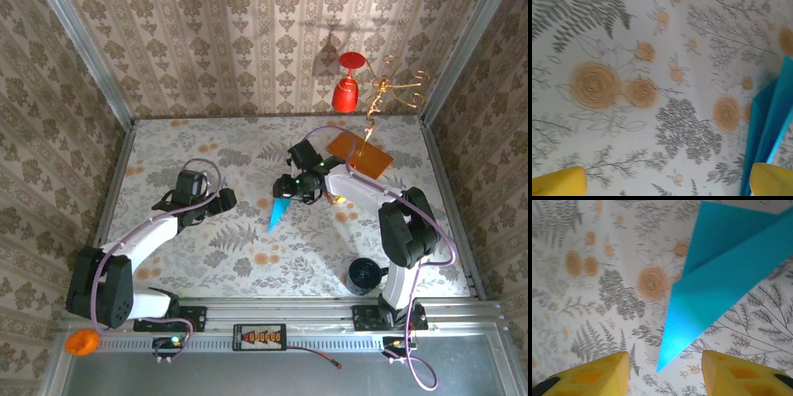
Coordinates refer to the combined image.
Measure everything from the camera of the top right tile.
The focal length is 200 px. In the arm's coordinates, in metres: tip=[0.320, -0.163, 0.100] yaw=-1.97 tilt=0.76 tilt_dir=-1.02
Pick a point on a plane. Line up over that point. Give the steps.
Plane: at (772, 118)
Where the gripper would land: (620, 155)
Offset right in the picture ≈ 0.176 m
Offset up in the picture ≈ 0.032 m
Picture right, in the arm's axes = (cos(yaw), sin(yaw)) = (cos(-1.97), sin(-1.97)) = (-0.389, -0.921)
Picture up, in the arm's axes = (-sin(yaw), cos(yaw)) = (0.921, -0.389)
Move = offset right · picture right + offset up · picture up = 0.176 · (-0.389, -0.921) + 0.032 · (0.921, -0.389) = (-0.039, -0.175) m
Target = tip + move = (0.320, -0.163) + (-0.039, -0.175) = (0.281, -0.338) m
Distance to move = √((-0.039)² + (-0.175)²) = 0.179 m
Lined up before the move (within 0.02 m)? 0.179 ≥ 0.02, so no
